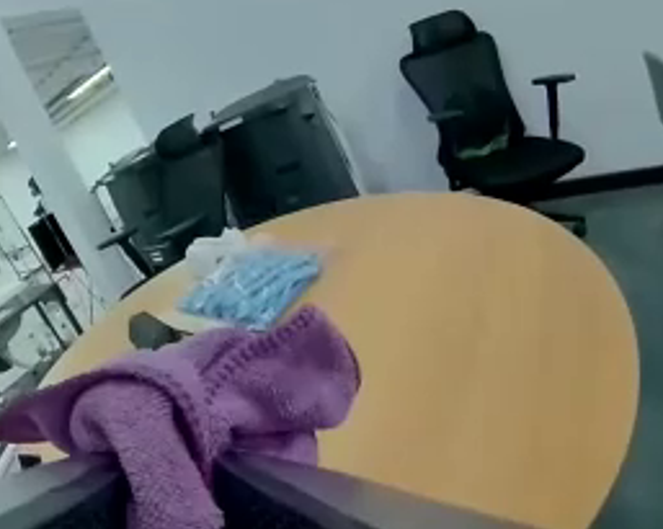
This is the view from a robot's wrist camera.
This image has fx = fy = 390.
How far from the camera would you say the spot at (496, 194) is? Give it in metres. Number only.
1.67
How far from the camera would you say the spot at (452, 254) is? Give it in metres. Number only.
0.68
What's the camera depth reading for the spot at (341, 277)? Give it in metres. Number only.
0.70
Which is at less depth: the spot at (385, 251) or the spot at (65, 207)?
spot at (385, 251)
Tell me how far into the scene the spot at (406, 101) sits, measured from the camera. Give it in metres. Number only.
2.13
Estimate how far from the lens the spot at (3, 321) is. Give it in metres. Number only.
1.72
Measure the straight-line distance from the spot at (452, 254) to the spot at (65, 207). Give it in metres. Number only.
2.39
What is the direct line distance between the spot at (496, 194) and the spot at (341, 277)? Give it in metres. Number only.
1.21
